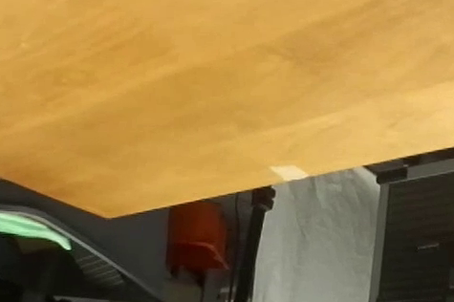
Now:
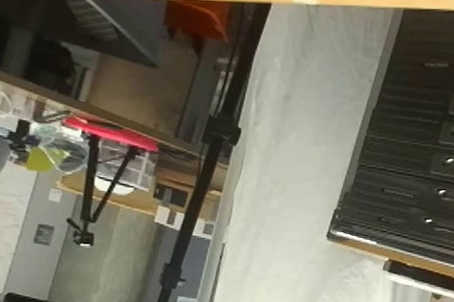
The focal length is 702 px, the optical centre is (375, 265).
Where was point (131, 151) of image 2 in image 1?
out of view
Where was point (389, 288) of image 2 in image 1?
out of view
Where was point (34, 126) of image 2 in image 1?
out of view
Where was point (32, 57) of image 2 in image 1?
out of view
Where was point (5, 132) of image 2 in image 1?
out of view
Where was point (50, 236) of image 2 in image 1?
out of view
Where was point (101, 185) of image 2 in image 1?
out of view
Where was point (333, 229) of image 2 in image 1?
out of view
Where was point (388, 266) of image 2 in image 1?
out of view
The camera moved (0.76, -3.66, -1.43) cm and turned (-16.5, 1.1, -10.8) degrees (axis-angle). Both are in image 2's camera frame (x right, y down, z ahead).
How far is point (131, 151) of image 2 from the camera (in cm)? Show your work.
Match in image 1: out of view, so can't triangulate
Depth ≈ 253.7 cm
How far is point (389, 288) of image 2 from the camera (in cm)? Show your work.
Match in image 1: out of view, so can't triangulate
Depth ≈ 234.1 cm
